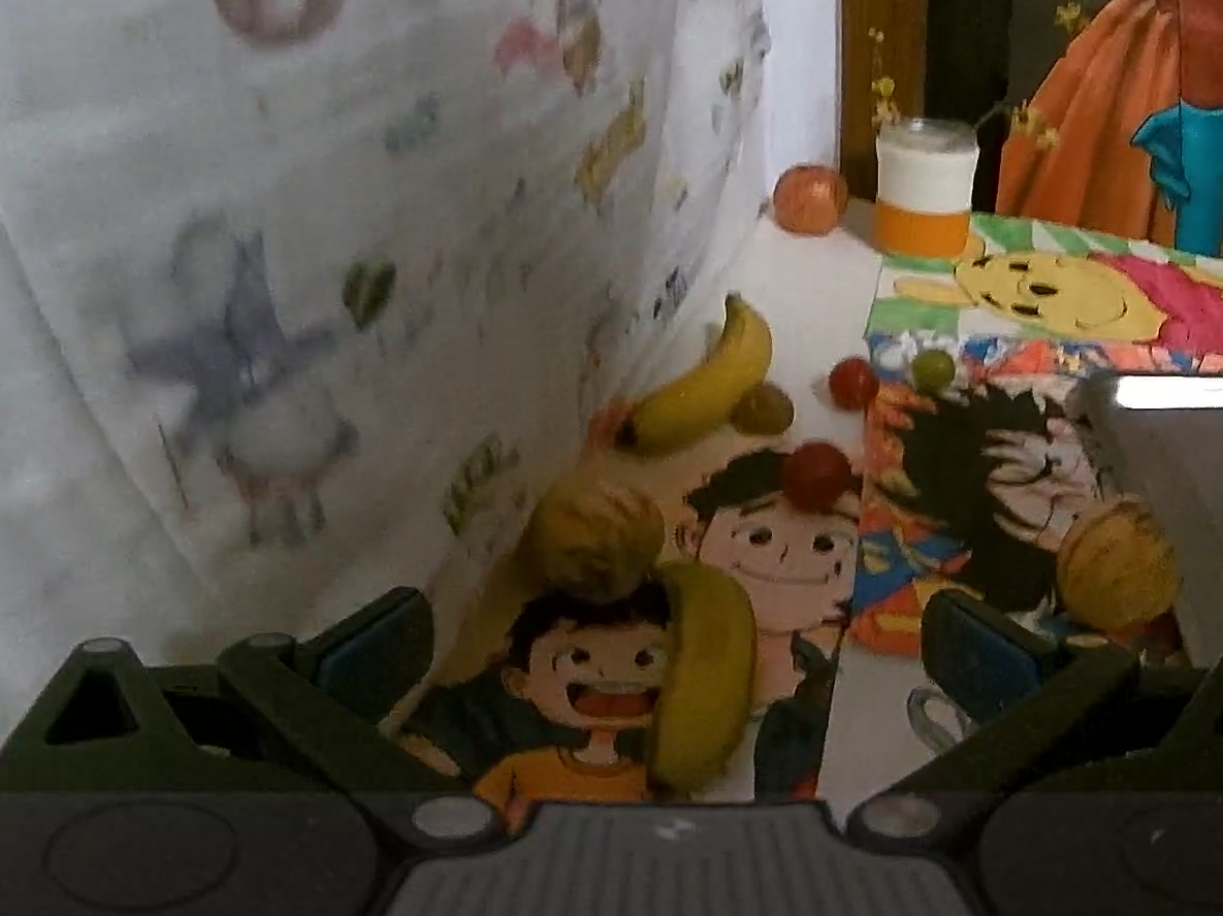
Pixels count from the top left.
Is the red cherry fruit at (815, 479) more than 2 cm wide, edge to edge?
Yes
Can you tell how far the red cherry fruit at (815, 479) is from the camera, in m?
~0.328 m
